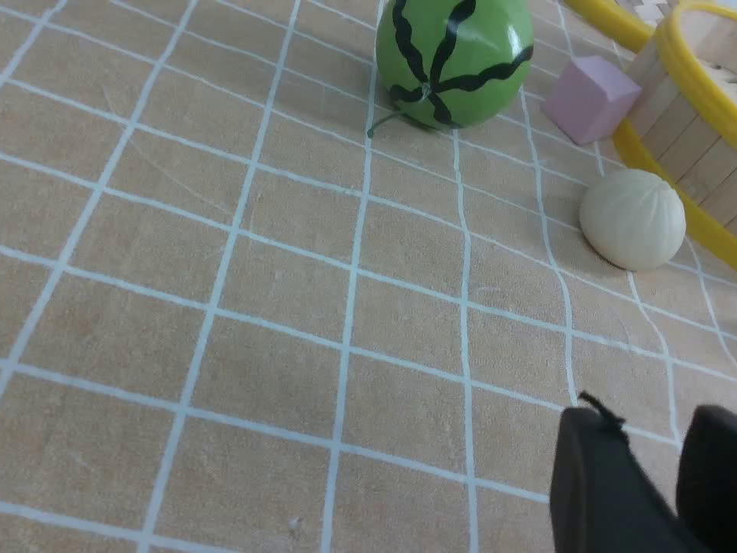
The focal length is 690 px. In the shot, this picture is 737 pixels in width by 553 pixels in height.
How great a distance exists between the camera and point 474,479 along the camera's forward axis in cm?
22.6

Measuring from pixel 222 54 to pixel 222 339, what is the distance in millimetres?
161

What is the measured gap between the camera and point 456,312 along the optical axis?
0.899 ft

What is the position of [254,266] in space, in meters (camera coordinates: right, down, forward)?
(-0.041, -0.004, 0.248)

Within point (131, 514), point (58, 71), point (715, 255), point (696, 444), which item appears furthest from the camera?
point (715, 255)

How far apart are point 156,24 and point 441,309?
18.5cm

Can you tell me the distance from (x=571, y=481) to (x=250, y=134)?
226 mm

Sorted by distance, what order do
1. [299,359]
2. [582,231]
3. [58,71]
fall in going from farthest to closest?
[582,231]
[58,71]
[299,359]

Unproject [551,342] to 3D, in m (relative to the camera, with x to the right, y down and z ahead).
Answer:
(0.076, 0.027, 0.285)

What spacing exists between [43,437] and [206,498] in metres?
0.045

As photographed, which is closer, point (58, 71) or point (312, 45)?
point (58, 71)

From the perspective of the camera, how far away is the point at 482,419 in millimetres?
244

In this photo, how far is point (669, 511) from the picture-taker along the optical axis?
8.8cm

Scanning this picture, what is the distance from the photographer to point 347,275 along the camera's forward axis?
263 millimetres

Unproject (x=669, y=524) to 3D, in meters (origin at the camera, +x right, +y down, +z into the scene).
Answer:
(0.037, 0.031, 0.086)

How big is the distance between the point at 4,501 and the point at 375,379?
114mm

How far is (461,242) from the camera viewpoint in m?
0.304

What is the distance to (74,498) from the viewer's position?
17.4 cm

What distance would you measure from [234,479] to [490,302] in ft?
0.444

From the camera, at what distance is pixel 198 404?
20.4 centimetres

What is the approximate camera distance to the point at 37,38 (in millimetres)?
280

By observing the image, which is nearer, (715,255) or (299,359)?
(299,359)

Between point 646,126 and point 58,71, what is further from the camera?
point 646,126
